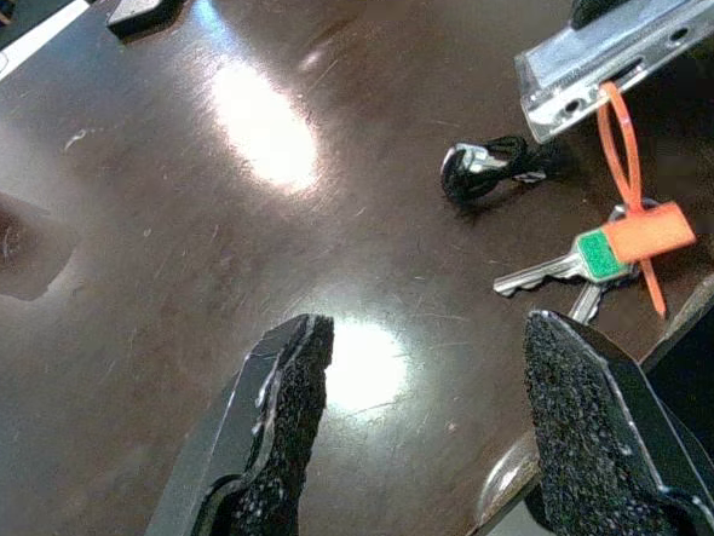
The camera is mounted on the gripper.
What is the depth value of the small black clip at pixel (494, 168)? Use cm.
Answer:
approximately 19.9 cm
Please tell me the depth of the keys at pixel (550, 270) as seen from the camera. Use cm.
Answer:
approximately 17.5 cm
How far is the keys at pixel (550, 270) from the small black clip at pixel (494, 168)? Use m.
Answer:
approximately 0.049 m
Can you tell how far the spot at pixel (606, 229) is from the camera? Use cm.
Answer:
approximately 16.5 cm
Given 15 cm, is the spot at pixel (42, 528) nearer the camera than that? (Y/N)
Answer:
N
